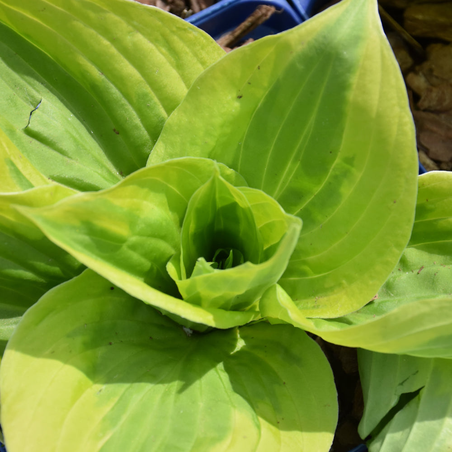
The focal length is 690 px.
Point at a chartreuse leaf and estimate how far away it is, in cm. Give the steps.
Position in the image: (138, 233)
Endpoints: (21, 209), (258, 313)
Size in pixels = √((258 - 21)² + (313 - 209)²) = 259 px
Physical size ≈ 9.7 cm
Depth = focal length · physical size / size in pixels = 690 · 9.7 / 259 = 25.8 cm
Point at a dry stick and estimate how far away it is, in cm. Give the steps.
Position in the image: (247, 25)
Endpoints: (220, 45), (274, 6)
Size in pixels = √((274 - 220)² + (45 - 6)²) = 67 px
Physical size ≈ 4.2 cm
Depth = focal length · physical size / size in pixels = 690 · 4.2 / 67 = 43.3 cm
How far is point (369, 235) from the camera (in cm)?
28.0
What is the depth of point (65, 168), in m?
0.31
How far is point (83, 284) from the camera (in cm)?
27.4
